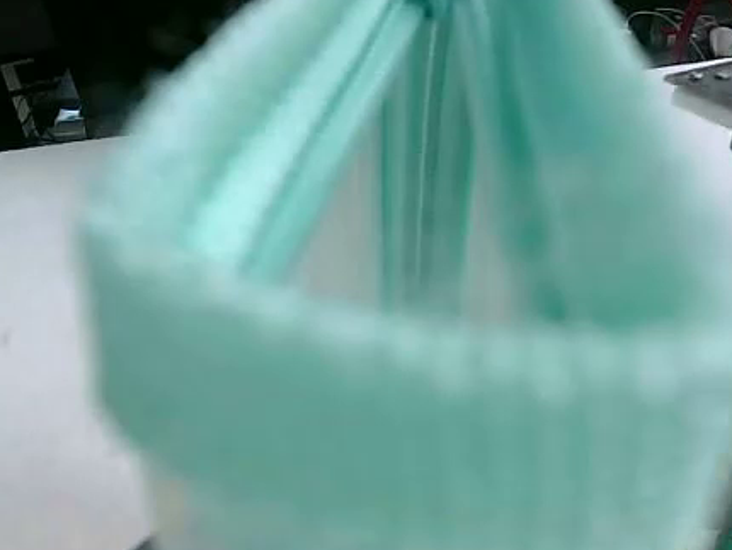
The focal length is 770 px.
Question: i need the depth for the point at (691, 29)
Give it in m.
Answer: 1.859

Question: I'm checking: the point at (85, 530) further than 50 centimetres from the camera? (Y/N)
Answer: N.

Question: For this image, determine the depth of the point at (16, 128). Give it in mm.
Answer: 1636

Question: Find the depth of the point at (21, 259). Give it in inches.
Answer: 14.9

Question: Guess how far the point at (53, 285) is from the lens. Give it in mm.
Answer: 363

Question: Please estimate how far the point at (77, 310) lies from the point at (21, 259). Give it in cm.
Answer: 5.3

